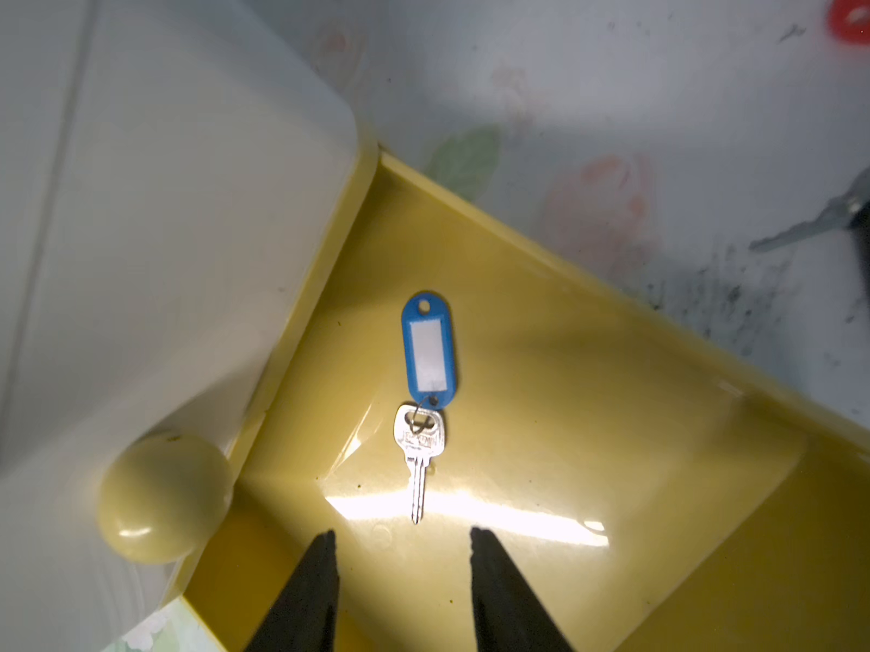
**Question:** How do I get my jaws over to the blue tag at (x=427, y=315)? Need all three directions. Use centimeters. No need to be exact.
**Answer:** Right by 1 centimetre, up by 2 centimetres, forward by 9 centimetres

